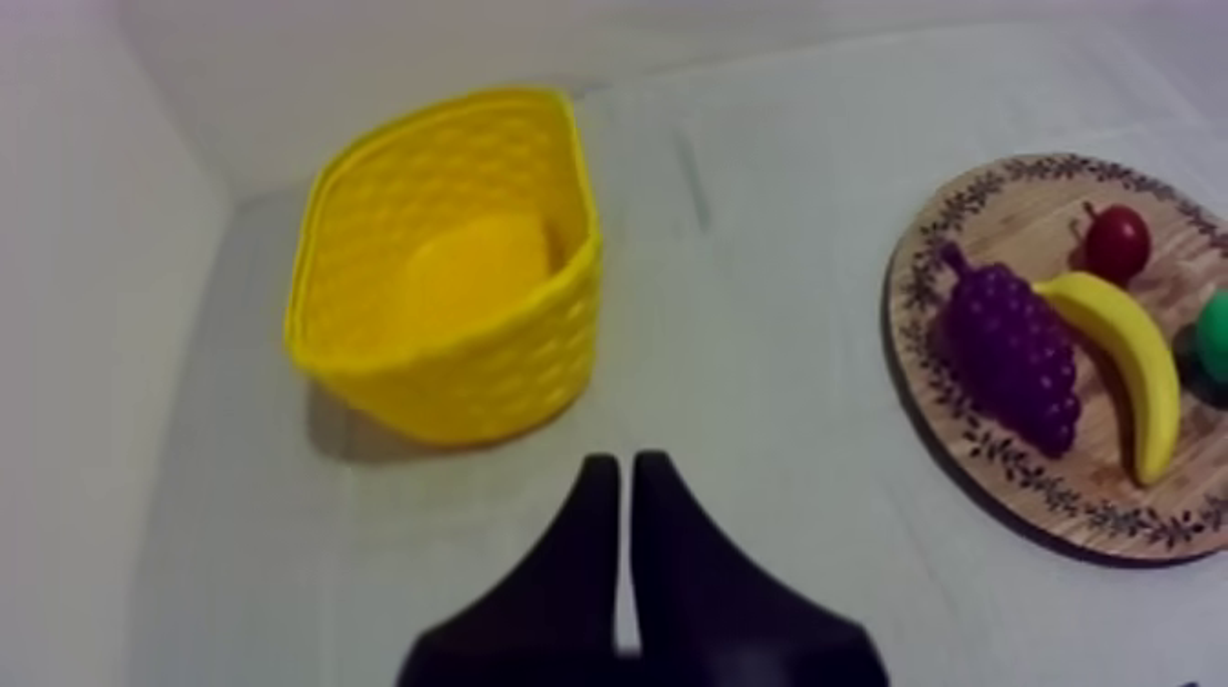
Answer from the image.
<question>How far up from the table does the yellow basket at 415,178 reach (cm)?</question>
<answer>11.6 centimeters</answer>
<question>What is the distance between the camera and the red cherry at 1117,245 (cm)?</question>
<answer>37.4 centimeters</answer>
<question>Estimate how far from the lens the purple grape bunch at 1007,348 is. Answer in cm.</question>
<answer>34.3 centimeters</answer>
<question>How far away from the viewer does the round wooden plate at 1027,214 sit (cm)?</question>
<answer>44.8 centimeters</answer>
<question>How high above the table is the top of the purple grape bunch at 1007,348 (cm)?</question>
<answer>5.8 centimeters</answer>
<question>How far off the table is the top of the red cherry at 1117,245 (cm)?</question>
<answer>5.0 centimeters</answer>
